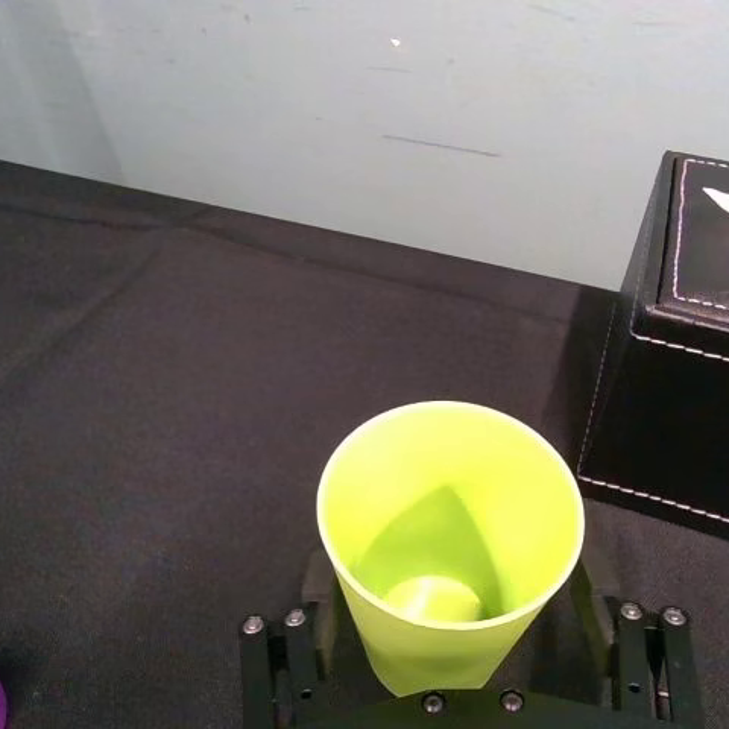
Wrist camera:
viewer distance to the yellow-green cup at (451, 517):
7 in
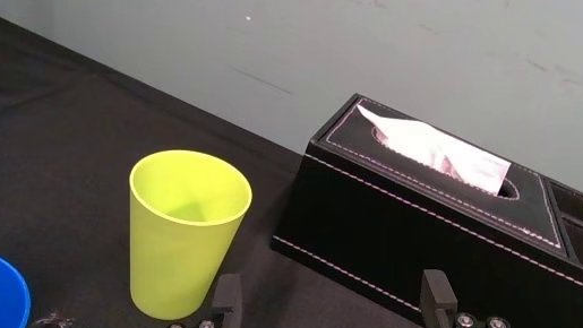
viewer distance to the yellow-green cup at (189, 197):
11 in
